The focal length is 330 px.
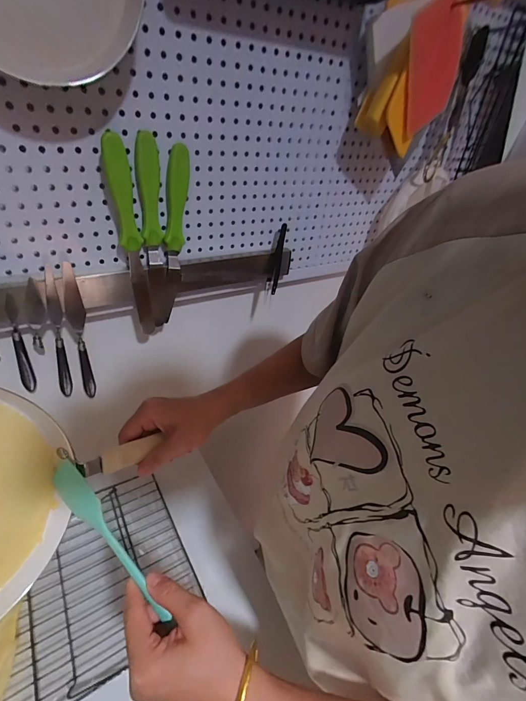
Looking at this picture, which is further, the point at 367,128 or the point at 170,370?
the point at 170,370

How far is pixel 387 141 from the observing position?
1.532 feet

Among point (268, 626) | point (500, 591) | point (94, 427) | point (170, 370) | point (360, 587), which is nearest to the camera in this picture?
point (500, 591)

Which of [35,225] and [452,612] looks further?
[35,225]

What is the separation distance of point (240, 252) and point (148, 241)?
0.14m

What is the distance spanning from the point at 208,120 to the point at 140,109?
77 mm

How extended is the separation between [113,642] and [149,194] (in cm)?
54.4

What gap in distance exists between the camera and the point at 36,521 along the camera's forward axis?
28.5 cm

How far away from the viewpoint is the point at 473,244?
0.21 meters

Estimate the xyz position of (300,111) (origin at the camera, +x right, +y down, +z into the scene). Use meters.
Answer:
(0.046, -0.300, 0.436)

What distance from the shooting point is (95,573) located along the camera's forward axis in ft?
1.45

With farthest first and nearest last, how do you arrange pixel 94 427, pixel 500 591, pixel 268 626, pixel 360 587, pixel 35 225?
pixel 94 427 > pixel 268 626 > pixel 35 225 > pixel 360 587 > pixel 500 591

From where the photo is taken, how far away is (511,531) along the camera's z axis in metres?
0.16

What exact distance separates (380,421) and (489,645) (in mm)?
125

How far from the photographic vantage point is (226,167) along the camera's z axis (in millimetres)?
430

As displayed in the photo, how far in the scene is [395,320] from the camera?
24.8cm

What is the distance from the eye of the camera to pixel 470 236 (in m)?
0.21

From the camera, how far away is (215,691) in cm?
21.9

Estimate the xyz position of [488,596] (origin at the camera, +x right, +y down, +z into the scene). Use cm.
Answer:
(11.7, 12.8, 16.8)

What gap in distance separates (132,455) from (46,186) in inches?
11.46

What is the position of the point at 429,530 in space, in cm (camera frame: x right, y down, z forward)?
(9.6, 10.5, 18.9)

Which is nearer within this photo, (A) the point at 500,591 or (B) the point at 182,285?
(A) the point at 500,591

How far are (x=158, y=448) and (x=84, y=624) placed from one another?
283mm
